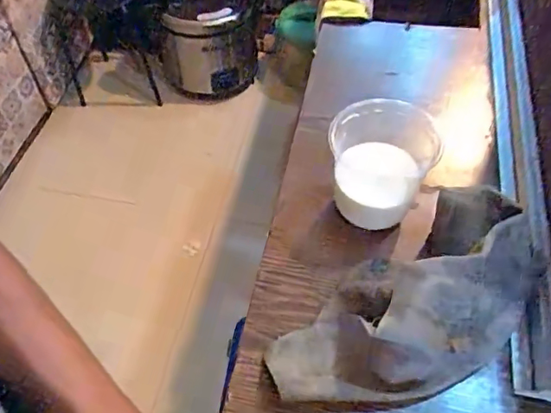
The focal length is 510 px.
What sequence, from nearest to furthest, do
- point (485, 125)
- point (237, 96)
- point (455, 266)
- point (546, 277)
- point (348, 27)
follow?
point (455, 266)
point (546, 277)
point (485, 125)
point (348, 27)
point (237, 96)

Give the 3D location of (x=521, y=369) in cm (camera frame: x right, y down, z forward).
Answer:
(18.1, 12.0, 39.6)

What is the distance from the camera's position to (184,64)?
6.375 ft

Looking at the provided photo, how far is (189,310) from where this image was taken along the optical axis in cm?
201.1

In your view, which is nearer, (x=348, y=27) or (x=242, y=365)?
(x=242, y=365)

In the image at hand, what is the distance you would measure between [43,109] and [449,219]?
5.693 ft

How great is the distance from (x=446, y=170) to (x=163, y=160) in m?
1.702

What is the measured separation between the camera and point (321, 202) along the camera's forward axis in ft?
1.608

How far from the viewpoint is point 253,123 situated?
6.736 ft

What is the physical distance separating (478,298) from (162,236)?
75.91 inches

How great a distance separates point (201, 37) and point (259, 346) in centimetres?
160.5

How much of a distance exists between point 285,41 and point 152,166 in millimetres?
744

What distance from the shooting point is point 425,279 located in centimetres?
35.9

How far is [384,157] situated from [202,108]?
1675 mm

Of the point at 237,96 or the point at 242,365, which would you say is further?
the point at 237,96

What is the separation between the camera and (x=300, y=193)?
50.0cm

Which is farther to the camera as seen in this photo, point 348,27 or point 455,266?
point 348,27

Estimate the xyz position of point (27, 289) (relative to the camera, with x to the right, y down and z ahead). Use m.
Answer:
(-0.180, 0.060, 0.364)

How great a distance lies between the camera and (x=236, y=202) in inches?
85.94

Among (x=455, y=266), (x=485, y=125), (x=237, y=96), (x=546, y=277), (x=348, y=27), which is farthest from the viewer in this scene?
(x=237, y=96)

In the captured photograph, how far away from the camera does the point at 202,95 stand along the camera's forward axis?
1987mm

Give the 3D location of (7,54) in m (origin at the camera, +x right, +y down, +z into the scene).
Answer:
(-0.868, -0.491, 1.604)

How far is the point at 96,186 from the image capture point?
2.127 metres
